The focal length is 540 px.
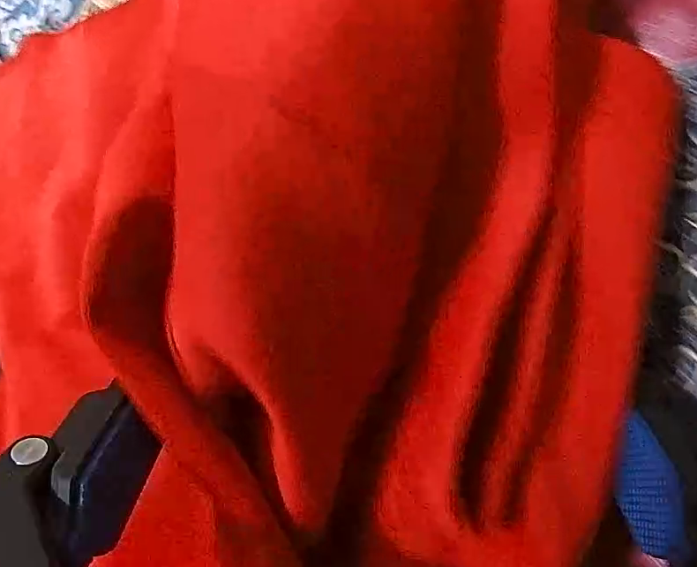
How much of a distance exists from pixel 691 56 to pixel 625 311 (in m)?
0.061

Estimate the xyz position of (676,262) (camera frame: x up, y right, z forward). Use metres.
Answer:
(0.002, 0.068, 0.098)

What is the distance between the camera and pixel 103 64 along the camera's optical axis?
0.459 feet

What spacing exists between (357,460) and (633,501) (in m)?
0.051

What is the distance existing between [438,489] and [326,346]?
3.3 centimetres

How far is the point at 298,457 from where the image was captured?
0.087 meters

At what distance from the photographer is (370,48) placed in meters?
0.085

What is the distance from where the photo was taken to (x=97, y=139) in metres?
0.138

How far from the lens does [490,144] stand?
0.098 meters

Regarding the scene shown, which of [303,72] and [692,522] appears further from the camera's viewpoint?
[303,72]

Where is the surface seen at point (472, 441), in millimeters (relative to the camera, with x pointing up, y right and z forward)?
(-29, 22, 94)

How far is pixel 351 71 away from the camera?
0.084m

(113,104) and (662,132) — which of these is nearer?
(662,132)

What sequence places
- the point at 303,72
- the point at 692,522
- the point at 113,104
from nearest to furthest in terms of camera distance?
the point at 692,522, the point at 303,72, the point at 113,104

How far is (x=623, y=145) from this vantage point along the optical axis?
0.304 ft

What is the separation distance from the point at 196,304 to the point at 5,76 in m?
0.172

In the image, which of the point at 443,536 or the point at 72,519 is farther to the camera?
the point at 443,536

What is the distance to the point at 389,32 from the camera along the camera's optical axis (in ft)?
0.284

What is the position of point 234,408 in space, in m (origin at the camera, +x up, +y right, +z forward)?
(-0.023, -0.020, 0.094)

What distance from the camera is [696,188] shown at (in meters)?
0.096

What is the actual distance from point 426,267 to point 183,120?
0.051 m

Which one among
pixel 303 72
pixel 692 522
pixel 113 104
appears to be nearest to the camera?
pixel 692 522
